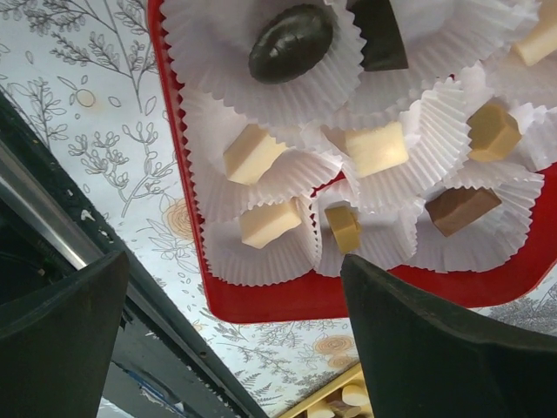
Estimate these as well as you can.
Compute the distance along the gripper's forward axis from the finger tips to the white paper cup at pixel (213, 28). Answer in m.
approx. 0.070m
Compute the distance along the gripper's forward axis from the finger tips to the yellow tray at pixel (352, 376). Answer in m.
approx. 0.039m
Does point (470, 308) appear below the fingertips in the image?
yes
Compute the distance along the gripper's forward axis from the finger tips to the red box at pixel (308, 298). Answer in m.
approx. 0.025m
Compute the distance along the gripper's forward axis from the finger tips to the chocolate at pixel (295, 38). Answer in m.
approx. 0.065m
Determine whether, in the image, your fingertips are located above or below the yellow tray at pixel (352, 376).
above
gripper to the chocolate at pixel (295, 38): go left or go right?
right
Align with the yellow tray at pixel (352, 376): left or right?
right
